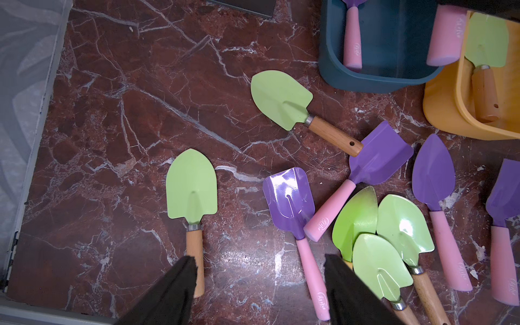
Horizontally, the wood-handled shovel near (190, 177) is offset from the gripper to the left.
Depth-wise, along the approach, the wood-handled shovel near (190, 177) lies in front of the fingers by 0.173 m.
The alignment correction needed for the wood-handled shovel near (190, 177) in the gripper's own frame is 0.103 m left and 0.057 m down.
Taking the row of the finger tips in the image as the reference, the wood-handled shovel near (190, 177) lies above it.
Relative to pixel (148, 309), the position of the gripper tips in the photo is higher.
